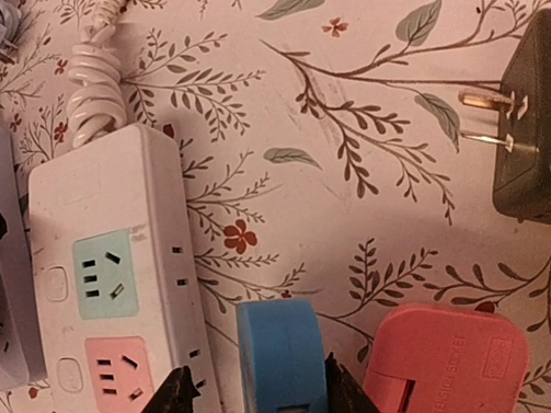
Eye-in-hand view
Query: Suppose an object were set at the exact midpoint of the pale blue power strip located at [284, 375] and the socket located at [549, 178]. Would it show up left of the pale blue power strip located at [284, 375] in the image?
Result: no
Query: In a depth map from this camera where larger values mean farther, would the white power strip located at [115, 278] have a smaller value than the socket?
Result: no
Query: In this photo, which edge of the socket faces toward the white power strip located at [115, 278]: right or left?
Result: left
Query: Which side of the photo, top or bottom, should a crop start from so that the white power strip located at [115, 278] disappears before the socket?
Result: bottom
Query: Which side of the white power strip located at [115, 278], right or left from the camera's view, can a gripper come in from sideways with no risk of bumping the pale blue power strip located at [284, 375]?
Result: left
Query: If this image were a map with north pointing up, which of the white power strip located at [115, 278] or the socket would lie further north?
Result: the socket
